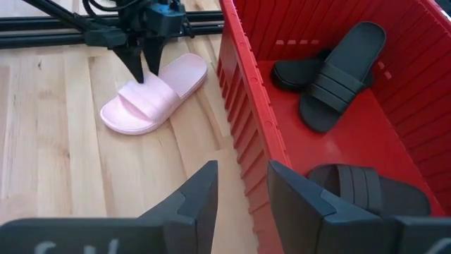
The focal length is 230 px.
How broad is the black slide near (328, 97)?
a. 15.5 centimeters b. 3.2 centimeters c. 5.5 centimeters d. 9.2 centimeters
d
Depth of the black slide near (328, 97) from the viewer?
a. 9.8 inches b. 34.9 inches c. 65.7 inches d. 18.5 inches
d
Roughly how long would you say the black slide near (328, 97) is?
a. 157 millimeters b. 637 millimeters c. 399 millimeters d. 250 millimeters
d
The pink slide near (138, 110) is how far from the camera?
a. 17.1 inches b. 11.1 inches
a
